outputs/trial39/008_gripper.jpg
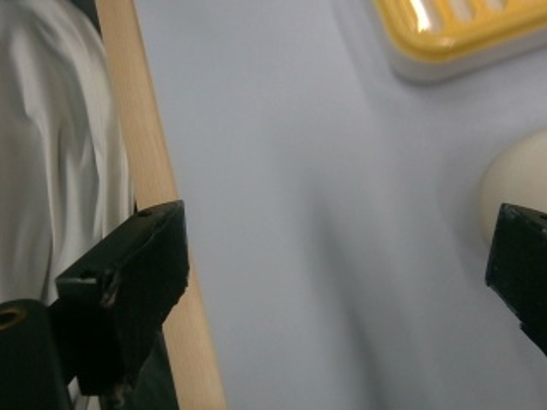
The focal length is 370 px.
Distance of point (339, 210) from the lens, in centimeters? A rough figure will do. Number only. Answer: 19
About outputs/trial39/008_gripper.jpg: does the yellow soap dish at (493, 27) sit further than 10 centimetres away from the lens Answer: Yes.
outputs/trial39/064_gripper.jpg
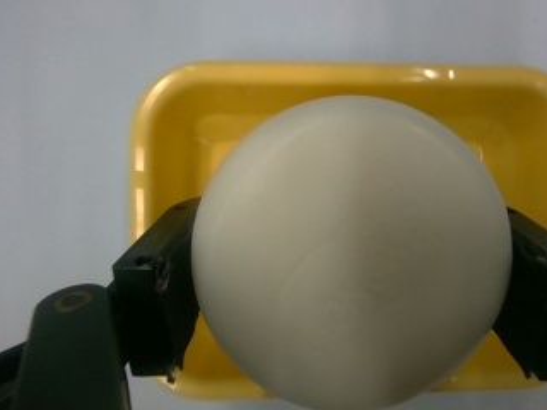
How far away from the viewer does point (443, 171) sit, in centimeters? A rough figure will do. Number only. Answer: 6
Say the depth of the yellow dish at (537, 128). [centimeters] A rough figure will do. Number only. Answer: 11
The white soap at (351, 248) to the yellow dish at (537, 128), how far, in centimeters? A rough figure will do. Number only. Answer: 9
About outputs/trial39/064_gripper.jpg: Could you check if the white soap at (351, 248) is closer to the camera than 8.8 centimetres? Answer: Yes.
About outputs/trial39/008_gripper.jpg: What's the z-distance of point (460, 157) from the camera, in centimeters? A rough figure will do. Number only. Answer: 19
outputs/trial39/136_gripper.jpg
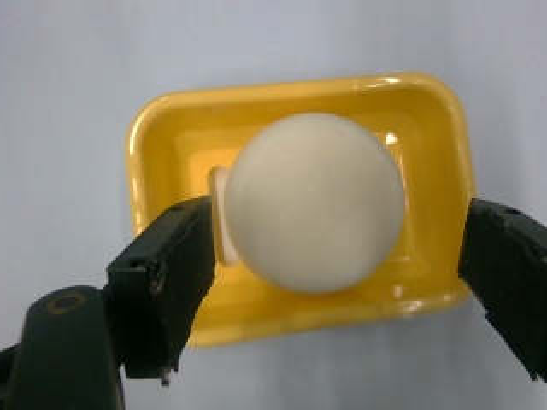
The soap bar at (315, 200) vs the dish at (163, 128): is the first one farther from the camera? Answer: No.
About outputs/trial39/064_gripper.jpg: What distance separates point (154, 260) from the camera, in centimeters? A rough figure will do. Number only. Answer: 6
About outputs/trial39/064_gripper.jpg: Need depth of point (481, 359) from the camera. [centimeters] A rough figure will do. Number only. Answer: 10
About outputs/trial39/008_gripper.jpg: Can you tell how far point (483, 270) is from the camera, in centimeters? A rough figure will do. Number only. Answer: 17
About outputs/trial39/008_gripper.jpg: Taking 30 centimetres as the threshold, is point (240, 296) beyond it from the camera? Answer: No.
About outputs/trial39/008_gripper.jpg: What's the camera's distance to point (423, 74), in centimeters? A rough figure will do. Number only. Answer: 18
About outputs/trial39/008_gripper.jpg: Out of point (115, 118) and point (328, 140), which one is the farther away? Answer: point (115, 118)
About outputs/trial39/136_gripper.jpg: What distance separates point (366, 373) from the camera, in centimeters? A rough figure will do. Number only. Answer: 17
